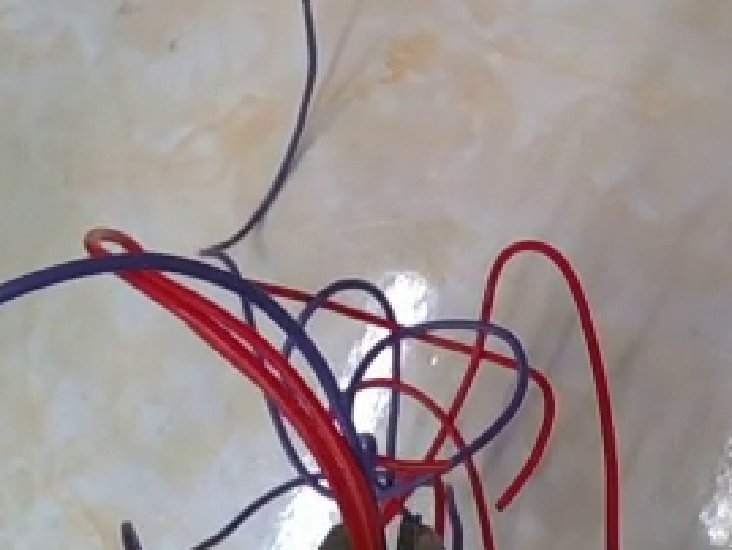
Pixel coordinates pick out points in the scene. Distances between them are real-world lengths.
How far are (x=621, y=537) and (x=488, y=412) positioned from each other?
0.041 m

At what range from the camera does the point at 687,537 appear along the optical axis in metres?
0.208

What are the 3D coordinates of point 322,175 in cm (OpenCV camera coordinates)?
(-1.0, -2.4, 27.1)

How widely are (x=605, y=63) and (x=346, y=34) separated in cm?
7.0

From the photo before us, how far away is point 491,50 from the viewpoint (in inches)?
10.09

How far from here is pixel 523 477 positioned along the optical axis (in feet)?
0.748

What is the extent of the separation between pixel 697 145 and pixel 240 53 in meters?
0.126

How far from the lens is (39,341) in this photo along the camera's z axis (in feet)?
1.004

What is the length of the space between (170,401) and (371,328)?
61 millimetres

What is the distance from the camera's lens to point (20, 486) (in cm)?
29.8

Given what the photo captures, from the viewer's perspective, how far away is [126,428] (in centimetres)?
28.4

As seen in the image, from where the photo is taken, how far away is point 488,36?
10.12 inches

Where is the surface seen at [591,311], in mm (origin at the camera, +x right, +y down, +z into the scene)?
(49, 8, 230)

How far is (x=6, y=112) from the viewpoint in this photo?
0.332 m

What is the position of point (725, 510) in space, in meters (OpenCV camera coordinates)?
(0.072, 0.047, 0.206)

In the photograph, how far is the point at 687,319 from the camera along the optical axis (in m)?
0.219

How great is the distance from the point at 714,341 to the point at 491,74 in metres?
0.083

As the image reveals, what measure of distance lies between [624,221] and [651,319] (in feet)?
0.074
